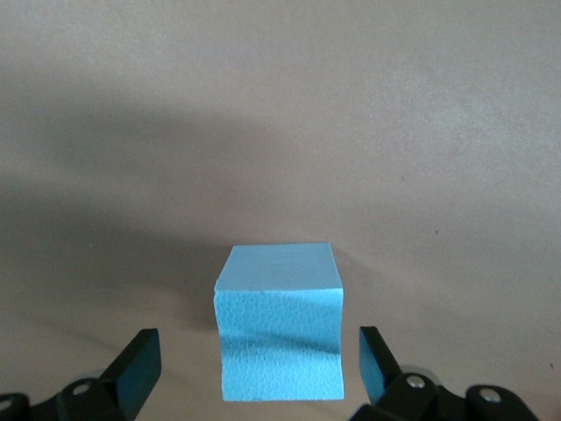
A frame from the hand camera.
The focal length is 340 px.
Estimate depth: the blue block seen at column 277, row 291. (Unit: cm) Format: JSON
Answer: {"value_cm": 13.8}
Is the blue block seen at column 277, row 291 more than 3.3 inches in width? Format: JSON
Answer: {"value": false}
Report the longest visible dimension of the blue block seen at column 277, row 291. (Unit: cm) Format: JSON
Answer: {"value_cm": 8.0}
